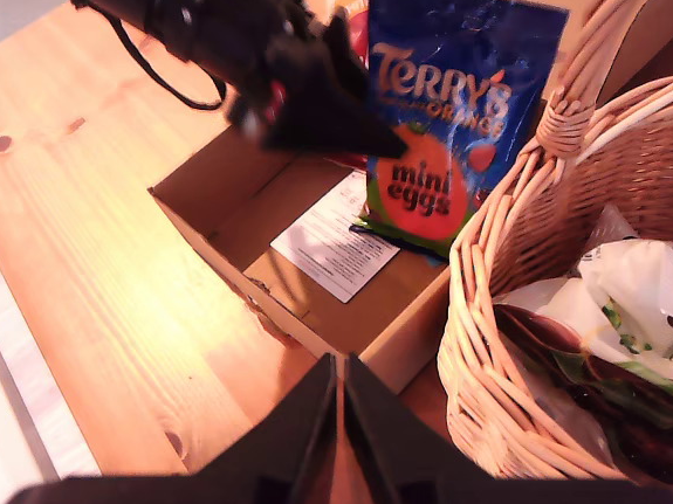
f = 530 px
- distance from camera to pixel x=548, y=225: 261 millimeters
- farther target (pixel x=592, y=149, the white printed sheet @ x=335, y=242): the white printed sheet @ x=335, y=242
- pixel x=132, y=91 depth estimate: 542 millimeters
